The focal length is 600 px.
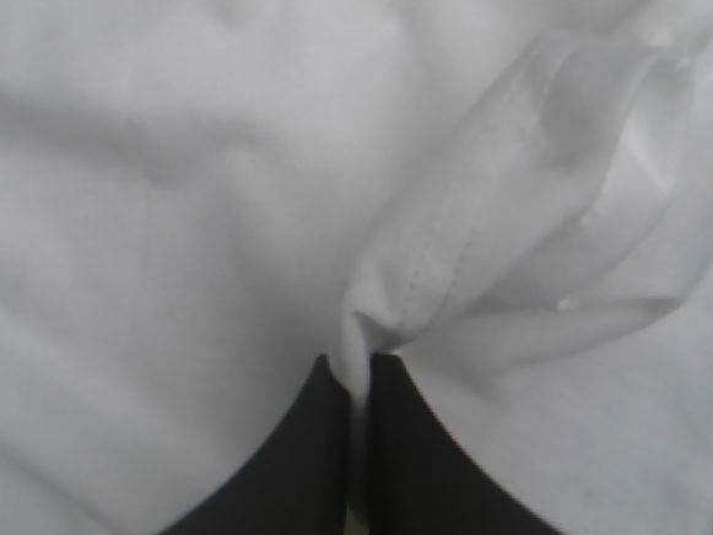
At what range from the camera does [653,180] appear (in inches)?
5.28

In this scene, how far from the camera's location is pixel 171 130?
0.145 meters

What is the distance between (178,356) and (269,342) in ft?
0.080

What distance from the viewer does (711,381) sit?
0.464 feet

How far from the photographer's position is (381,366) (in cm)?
11.3

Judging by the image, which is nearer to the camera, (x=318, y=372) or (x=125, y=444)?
(x=318, y=372)

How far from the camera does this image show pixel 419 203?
0.138 metres

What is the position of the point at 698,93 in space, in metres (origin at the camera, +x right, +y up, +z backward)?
(0.074, 0.038, -0.132)

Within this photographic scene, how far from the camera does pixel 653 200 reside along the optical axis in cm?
13.5

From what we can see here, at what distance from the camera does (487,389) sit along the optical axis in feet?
0.488

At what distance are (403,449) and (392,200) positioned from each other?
0.232 ft

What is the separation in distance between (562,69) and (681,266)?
5.2cm

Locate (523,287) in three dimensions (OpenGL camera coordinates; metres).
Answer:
(0.038, -0.005, -0.139)

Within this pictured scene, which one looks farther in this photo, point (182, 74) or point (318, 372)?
point (182, 74)

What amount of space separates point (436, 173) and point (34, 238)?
0.340 ft

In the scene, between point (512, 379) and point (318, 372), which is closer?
point (318, 372)

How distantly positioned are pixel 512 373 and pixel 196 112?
98 millimetres

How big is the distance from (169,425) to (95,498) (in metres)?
0.031

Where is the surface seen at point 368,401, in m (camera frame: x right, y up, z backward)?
(0.002, -0.023, -0.103)

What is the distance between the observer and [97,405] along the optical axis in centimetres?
16.2

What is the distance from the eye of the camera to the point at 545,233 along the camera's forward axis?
0.134m
